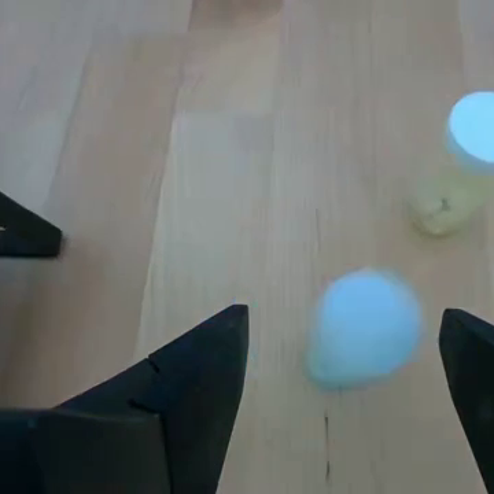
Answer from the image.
Prompt: left or right to line up w/ the small pale bottle seen at column 489, row 125?
(A) right
(B) left
Response: A

Prompt: I'm the arm. In my wrist camera, how far is the small pale bottle seen at column 489, row 125 above or below where I'm pointing?
(A) 45 millimetres up
(B) 45 millimetres down
Response: A

Prompt: Ignoring left-right and up-down, how far ahead of the fingers along the tool axis is the small pale bottle seen at column 489, row 125?
(A) 25 millimetres
(B) 43 millimetres
Response: B

